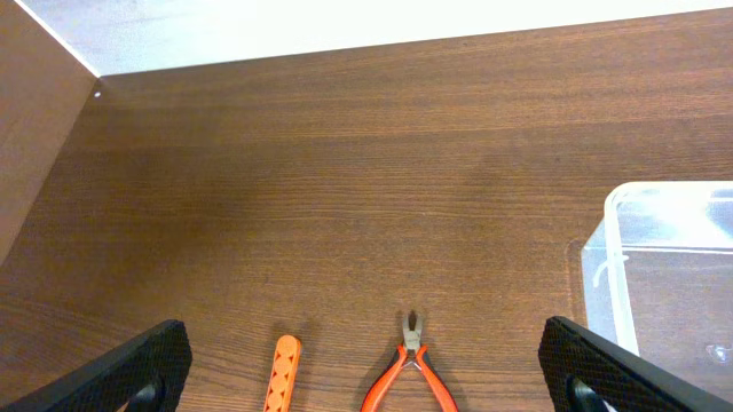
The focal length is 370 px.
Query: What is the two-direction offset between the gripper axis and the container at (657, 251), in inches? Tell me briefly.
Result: It's 9.8 in right and 4.0 in down.
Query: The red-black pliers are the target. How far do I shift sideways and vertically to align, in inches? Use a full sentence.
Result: You point straight at the red-black pliers after moving 1.4 in right and 6.8 in down.
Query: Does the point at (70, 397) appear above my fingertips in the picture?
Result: No.
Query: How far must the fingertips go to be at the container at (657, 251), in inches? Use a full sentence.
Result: The separation between the fingertips and the container measures 13.1 in.
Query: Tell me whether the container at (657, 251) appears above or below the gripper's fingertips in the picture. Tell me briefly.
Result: In the picture, the container at (657, 251) is above the gripper's fingertips.
